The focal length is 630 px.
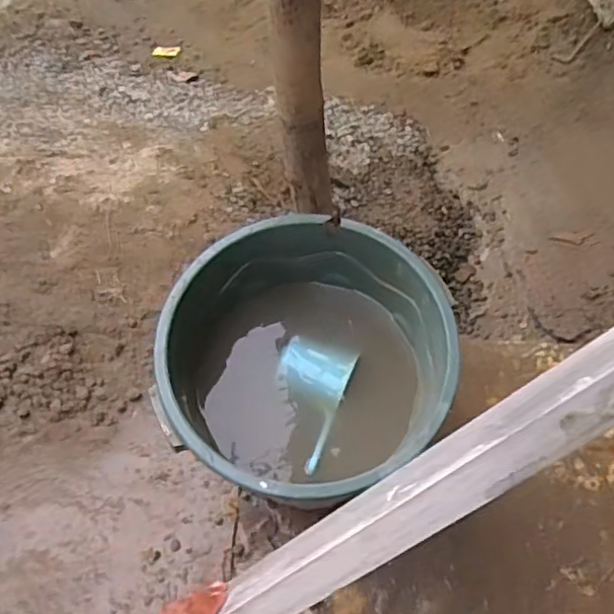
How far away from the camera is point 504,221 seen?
6.346 ft

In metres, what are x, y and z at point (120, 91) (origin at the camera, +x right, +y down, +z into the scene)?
(-0.631, -0.727, 2.132)

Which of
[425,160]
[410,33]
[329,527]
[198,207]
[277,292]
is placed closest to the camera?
[329,527]

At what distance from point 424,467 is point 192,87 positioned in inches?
80.42

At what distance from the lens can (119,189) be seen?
1.61 meters

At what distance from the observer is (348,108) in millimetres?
2062

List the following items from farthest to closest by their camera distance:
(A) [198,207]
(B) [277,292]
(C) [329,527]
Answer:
(A) [198,207] → (B) [277,292] → (C) [329,527]

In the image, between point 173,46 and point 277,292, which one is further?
point 173,46

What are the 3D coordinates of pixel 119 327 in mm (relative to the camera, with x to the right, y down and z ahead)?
(-452, 50, 1520)

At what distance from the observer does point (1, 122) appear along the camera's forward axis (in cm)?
197.8

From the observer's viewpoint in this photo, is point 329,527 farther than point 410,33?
No

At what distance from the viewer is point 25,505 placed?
137.8 centimetres

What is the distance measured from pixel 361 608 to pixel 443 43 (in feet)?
6.17

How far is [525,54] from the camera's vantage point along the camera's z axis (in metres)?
2.13

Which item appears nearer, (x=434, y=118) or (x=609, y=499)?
(x=609, y=499)

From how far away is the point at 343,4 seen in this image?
2410 millimetres

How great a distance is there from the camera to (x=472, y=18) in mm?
2266

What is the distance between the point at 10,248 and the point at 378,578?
1.16 meters

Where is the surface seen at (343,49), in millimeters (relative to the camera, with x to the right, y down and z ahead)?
(134, -931, 2283)

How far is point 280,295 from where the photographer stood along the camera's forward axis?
1.26m

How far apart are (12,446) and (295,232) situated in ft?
2.78

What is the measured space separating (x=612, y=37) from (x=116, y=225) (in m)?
1.75

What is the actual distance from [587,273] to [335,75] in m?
1.05
